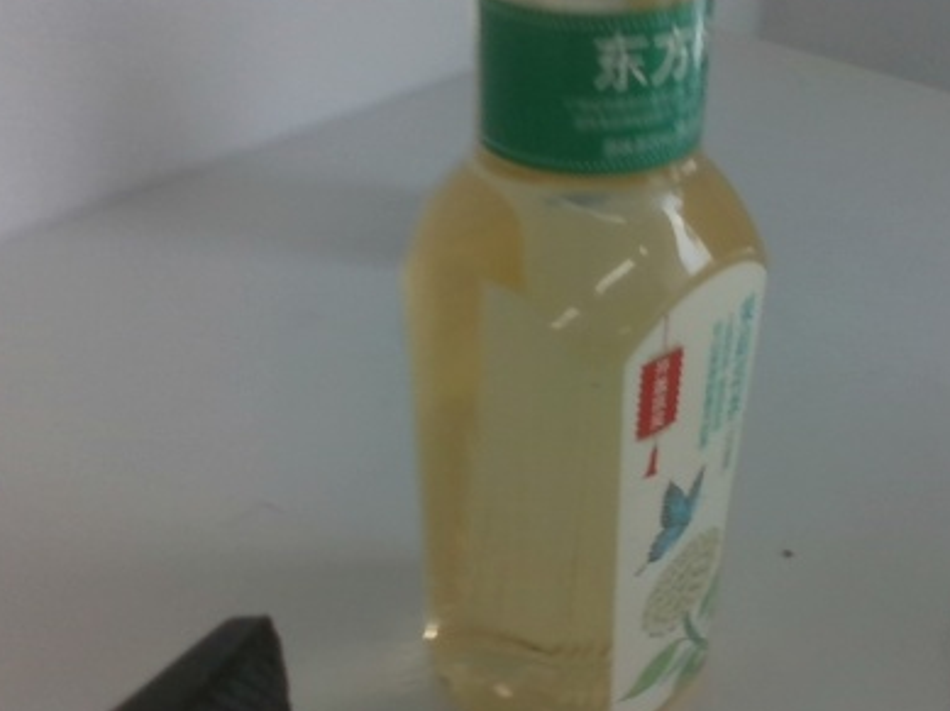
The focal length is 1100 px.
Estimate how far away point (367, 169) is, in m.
0.52
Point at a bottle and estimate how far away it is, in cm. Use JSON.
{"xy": [582, 279], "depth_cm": 18.6}
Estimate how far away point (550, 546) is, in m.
0.22
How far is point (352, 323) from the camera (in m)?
0.42
